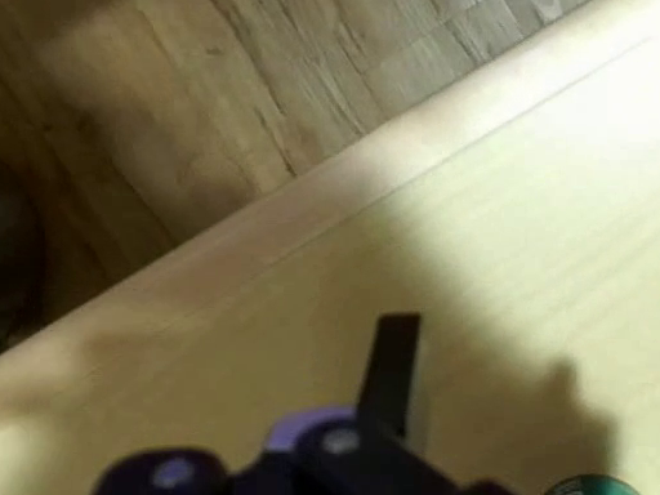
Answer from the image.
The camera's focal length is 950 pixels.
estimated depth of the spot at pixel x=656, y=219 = 0.38 m
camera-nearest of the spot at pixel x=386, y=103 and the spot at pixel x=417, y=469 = the spot at pixel x=417, y=469
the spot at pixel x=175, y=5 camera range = 1.17 m
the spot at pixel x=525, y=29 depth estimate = 1.12 m
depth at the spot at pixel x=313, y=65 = 1.16 m
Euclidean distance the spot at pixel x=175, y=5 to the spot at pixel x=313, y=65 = 0.17 m
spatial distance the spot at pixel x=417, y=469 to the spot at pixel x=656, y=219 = 0.30 m
